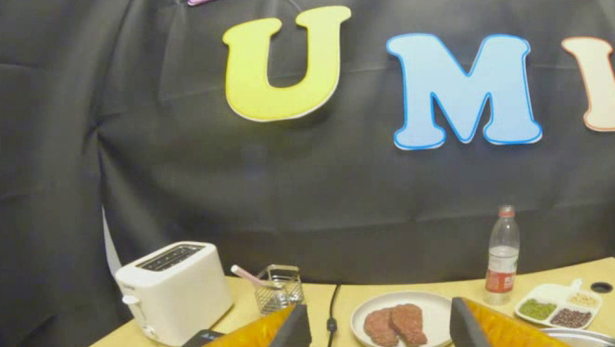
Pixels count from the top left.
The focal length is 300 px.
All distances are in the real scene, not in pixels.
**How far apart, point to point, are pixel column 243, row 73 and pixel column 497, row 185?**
69.0 cm

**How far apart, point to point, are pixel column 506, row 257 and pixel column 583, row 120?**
44.0 cm

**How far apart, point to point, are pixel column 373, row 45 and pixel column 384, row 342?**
71.3 cm

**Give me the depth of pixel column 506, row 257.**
43.6 cm

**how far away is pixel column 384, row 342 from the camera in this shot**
41.2 cm

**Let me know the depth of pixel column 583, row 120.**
46.5 cm

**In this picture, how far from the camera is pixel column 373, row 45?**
63.9 cm

